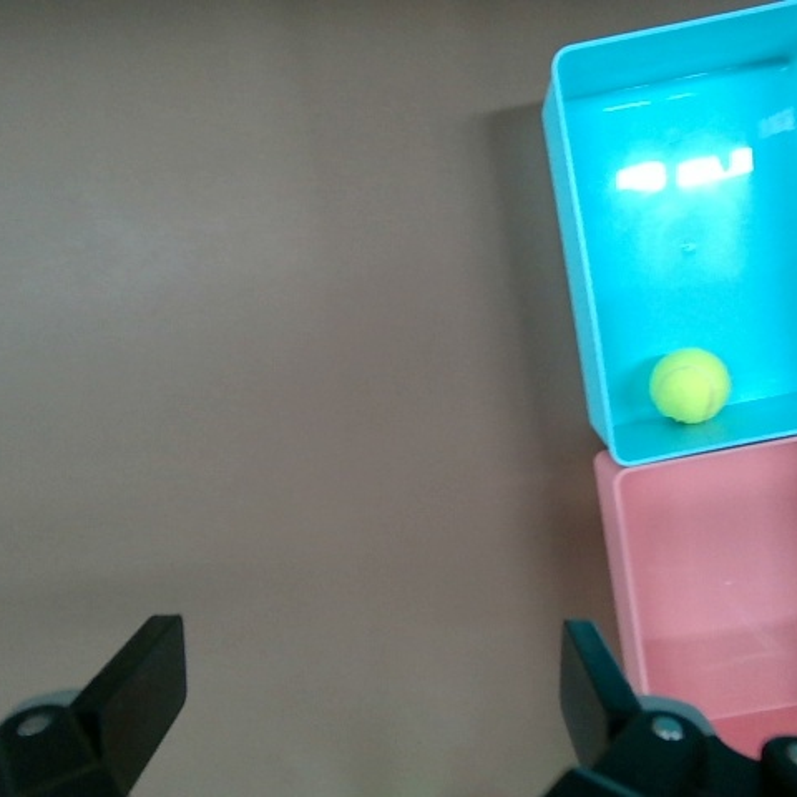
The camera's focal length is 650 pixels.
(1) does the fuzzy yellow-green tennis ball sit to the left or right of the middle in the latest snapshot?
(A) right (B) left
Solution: (A)
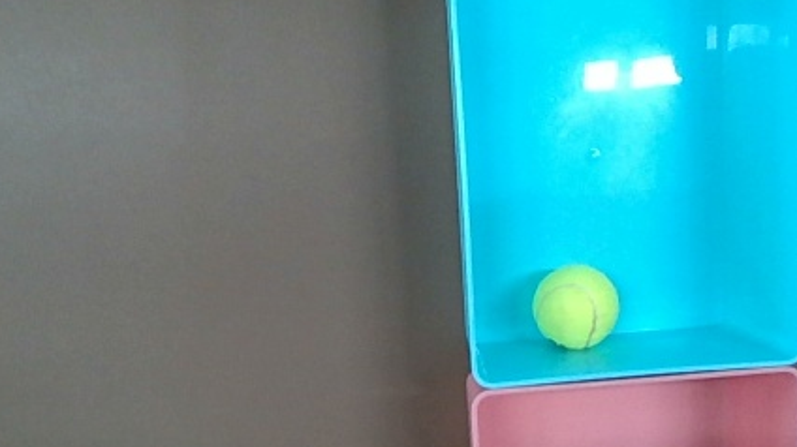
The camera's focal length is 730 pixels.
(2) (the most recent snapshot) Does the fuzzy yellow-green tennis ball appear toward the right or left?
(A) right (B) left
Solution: (A)
